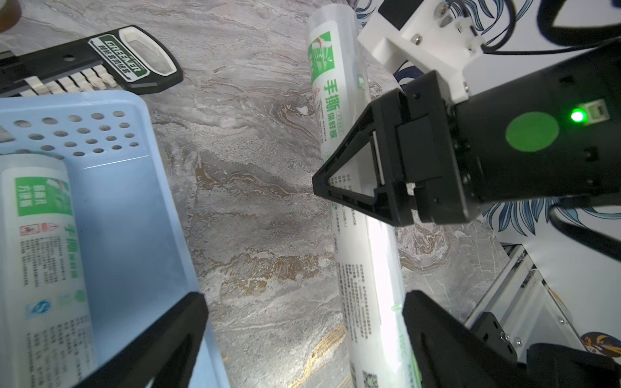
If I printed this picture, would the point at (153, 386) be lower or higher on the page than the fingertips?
lower
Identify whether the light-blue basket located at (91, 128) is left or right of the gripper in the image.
left
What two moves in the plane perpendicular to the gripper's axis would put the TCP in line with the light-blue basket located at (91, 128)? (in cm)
left: 19.4, up: 4.2
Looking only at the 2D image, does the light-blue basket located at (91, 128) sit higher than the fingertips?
yes
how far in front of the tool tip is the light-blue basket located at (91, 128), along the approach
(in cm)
13.4
